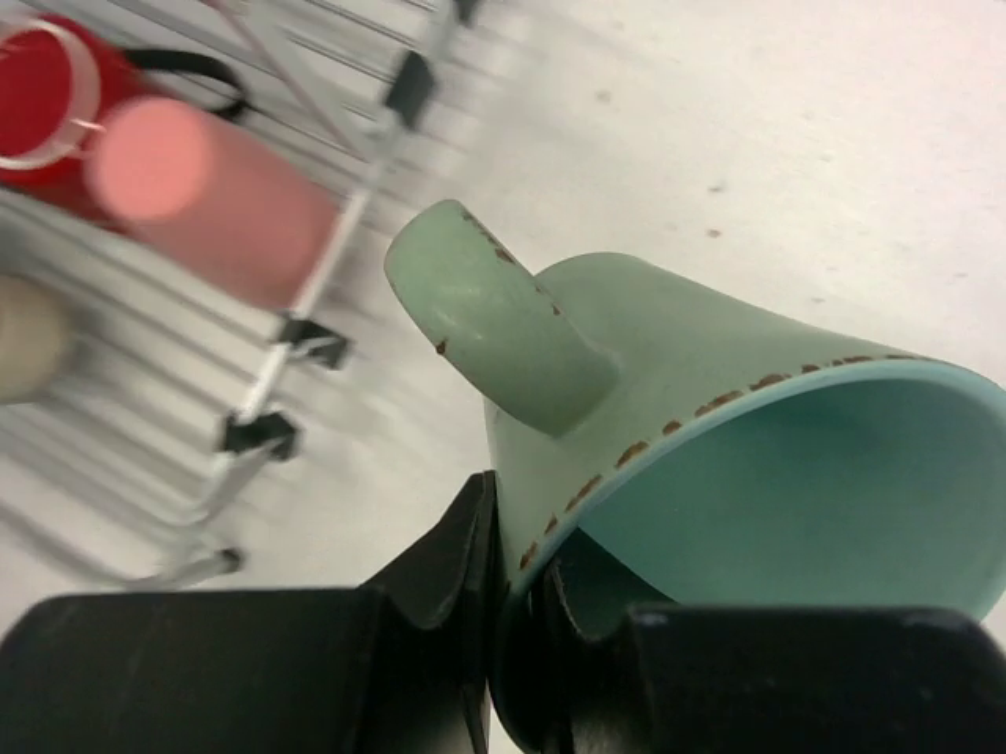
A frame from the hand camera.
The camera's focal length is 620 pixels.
The true width of the mug seen at (194, 187) is 6.5 centimetres.
From where the picture was taken, the mug seen at (194, 187) is about 23.8 centimetres away.
